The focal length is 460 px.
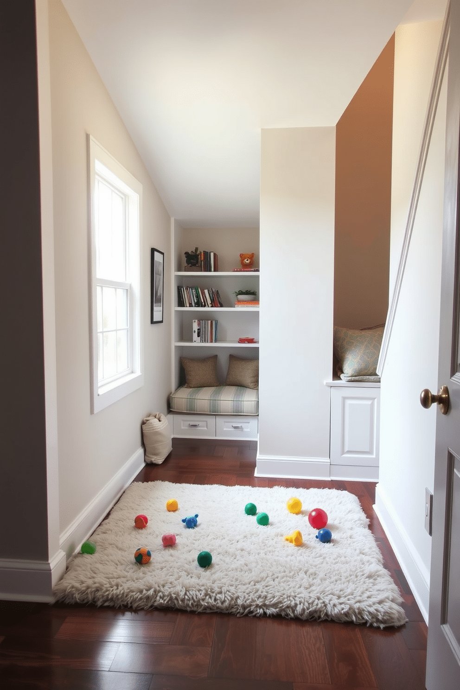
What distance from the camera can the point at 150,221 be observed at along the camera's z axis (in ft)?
11.9

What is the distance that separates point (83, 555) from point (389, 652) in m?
1.33

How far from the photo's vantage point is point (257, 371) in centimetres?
446

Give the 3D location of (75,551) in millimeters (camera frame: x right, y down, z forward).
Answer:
(-732, 978, 2184)

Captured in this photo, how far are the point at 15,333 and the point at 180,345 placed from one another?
2.72m

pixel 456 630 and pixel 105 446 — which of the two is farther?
pixel 105 446

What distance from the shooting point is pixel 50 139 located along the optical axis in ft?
6.16

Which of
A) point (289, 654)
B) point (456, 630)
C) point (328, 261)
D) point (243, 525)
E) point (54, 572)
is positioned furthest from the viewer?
point (328, 261)

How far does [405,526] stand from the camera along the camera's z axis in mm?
2100

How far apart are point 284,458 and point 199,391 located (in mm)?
1273

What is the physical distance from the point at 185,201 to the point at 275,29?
190cm

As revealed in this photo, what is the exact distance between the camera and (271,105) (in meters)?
2.88

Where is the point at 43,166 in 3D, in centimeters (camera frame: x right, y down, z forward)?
(-73, -70, 181)

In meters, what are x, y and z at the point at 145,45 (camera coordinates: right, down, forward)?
(-0.44, -1.56, 2.40)

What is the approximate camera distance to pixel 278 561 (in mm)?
2072

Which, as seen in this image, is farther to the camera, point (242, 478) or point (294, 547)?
point (242, 478)

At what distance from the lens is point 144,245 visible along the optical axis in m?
3.43

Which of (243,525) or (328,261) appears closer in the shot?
(243,525)

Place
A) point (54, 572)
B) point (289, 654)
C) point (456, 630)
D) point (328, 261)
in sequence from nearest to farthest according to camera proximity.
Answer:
point (456, 630) < point (289, 654) < point (54, 572) < point (328, 261)

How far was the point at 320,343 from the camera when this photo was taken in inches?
125

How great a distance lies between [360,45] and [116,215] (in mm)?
1719

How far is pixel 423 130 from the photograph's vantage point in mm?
1918

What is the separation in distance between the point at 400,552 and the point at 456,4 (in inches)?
81.7
